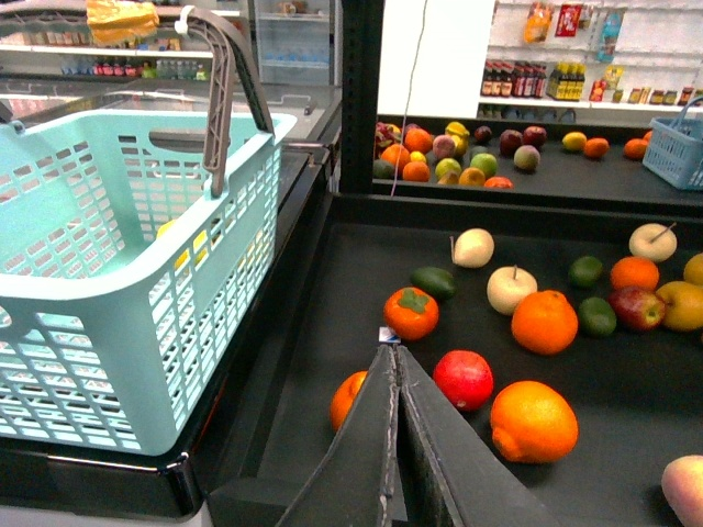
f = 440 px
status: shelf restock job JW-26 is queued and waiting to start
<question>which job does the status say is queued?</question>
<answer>the queued job is JW-26.</answer>
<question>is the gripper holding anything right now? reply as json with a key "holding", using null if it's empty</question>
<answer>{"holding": null}</answer>
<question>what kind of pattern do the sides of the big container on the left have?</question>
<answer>a grid of small cut-out holes</answer>
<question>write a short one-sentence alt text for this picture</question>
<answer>a gripper reaches over a dark counter scattered with fruit in a shop-like setting.</answer>
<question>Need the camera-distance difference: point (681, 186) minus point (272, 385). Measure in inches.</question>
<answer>31.1</answer>
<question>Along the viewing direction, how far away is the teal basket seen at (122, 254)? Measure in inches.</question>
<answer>23.7</answer>
